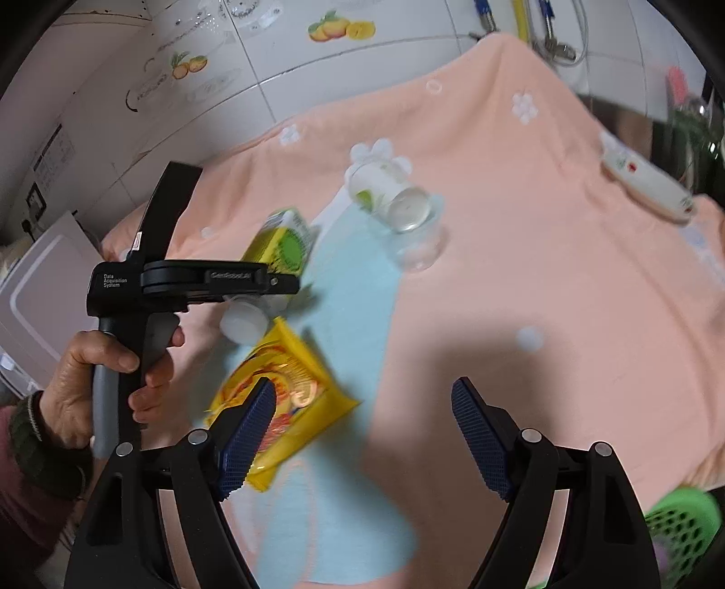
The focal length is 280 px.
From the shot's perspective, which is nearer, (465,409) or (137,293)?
(465,409)

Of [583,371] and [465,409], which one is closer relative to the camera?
[465,409]

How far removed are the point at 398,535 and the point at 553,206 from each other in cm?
33.9

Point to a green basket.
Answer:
(680, 530)

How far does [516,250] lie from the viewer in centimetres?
22.4

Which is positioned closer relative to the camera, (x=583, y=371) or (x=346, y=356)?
(x=583, y=371)

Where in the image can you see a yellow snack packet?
(281, 399)

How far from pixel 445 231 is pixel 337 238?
0.124 meters

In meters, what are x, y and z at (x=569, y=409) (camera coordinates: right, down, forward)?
(0.127, 0.062, 0.126)

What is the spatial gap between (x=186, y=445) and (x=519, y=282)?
0.772 ft

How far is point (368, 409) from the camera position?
0.172 meters

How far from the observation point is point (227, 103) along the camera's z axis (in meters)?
0.311

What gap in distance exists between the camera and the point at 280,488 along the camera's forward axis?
5.82 inches

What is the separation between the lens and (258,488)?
0.476 ft

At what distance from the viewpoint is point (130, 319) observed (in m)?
0.137

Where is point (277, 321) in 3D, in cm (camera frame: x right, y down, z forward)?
(-6.1, 1.0, 19.5)

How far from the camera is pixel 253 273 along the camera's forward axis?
0.179 m

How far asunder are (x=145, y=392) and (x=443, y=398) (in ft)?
0.658

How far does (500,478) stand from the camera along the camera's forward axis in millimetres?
63
